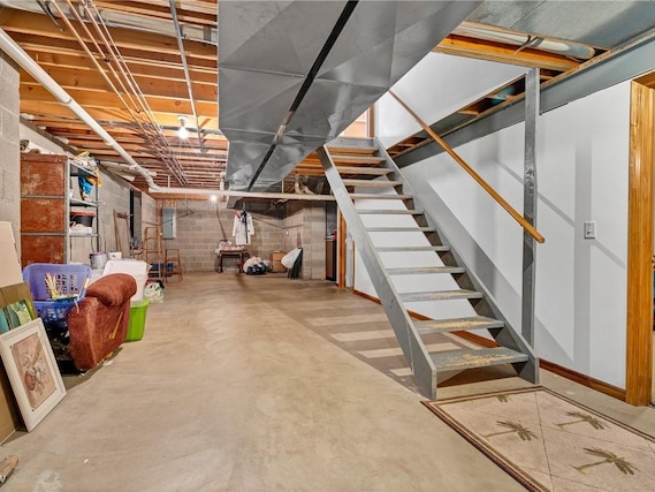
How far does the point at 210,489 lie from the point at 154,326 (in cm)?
273

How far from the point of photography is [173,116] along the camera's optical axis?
369cm

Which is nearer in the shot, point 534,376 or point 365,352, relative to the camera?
point 534,376

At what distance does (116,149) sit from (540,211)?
14.9 feet

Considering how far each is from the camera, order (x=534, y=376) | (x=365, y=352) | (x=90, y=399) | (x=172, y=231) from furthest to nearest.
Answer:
(x=172, y=231) → (x=365, y=352) → (x=534, y=376) → (x=90, y=399)

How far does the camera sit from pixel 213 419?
1.72 metres

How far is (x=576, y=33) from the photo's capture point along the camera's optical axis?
1.88m

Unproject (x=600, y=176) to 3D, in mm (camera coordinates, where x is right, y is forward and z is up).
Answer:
(1798, 2198, 457)

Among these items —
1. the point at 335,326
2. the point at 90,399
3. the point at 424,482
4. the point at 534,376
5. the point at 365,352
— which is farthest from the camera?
the point at 335,326

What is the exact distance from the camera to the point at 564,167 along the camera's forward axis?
2.39m

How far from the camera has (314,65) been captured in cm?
166

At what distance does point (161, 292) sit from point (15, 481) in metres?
4.44

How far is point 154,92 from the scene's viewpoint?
2.97 m

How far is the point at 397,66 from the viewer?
1.72m

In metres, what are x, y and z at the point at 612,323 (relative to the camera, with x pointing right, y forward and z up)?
(1.83, 2.14, -0.50)

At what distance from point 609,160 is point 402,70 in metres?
1.51

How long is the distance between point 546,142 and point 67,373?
399 cm

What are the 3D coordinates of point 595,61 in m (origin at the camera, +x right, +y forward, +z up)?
(1.75, 2.17, 1.21)

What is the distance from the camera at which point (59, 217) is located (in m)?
3.10

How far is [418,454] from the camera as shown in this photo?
4.88 ft

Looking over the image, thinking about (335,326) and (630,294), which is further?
(335,326)

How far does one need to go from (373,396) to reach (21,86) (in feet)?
13.3

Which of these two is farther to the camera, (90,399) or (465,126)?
(465,126)
